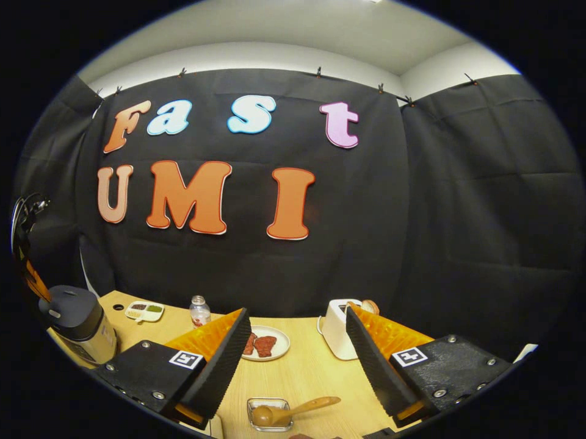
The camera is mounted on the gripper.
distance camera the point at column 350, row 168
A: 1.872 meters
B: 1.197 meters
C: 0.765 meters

C

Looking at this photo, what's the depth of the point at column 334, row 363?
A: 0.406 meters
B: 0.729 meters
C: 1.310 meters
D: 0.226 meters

A

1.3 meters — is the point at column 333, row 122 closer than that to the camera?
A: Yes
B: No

A

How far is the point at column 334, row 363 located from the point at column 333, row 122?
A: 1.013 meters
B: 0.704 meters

A

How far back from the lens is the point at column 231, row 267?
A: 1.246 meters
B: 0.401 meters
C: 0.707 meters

C

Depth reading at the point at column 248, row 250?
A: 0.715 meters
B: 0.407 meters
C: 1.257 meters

A

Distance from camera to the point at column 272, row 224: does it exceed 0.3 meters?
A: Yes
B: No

A

